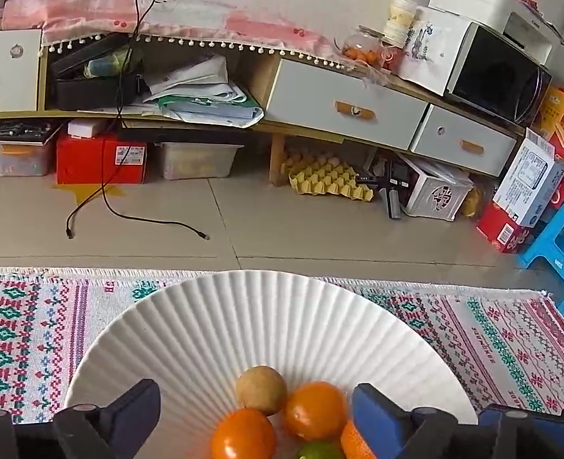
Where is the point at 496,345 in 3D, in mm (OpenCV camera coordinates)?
(202, 100, 335)

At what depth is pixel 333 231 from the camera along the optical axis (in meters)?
1.09

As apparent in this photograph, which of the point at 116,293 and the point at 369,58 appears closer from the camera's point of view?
the point at 116,293

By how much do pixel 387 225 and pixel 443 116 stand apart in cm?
38.5

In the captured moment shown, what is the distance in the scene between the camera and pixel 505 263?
1.31 meters

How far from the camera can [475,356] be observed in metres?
0.32

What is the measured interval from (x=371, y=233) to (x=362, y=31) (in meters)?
0.62

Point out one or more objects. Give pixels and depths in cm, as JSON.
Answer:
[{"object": "long low cabinet", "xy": [323, 103], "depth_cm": 103.0}, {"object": "white ribbed plate", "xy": [268, 314], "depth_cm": 23.7}]

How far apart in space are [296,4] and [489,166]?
0.84m

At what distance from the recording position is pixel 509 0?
0.92 metres

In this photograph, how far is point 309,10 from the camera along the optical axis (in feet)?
3.70

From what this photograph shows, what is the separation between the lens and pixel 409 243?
1.18 meters

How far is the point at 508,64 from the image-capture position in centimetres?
106.9

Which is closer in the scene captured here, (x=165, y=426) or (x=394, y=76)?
(x=165, y=426)

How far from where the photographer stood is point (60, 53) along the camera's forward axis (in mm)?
749

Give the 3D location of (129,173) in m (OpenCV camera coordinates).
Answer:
(-0.377, -0.149, 0.978)

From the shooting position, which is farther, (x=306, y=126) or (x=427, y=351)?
(x=306, y=126)

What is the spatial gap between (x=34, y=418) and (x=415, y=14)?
4.584ft
